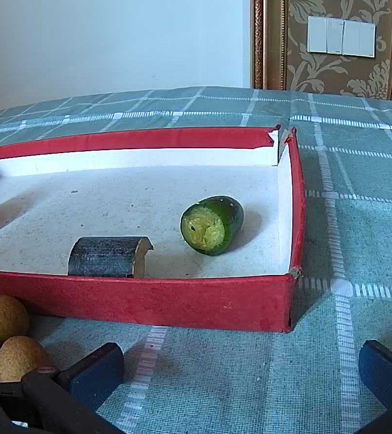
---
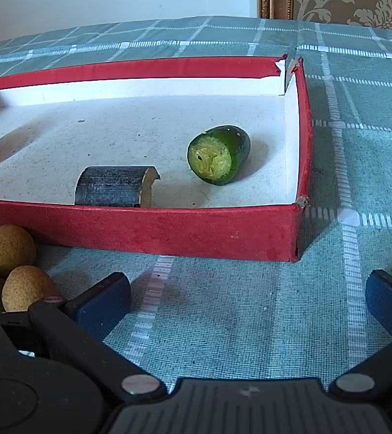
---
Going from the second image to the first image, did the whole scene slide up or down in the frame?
down
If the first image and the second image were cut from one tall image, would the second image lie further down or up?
down
